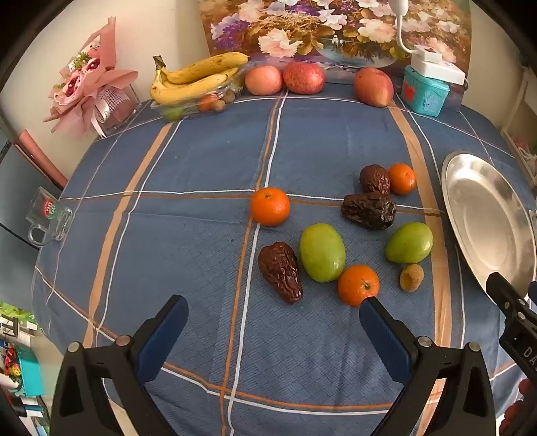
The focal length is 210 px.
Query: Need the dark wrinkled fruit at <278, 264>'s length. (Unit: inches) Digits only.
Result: 2.1
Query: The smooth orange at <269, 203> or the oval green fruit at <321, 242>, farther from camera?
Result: smooth orange
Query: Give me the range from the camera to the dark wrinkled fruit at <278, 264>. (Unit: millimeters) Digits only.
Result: 166
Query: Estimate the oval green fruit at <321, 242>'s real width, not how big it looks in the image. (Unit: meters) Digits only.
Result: 0.037
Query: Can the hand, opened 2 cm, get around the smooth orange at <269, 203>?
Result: no
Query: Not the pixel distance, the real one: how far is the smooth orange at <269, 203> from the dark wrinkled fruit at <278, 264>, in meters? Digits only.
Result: 0.058
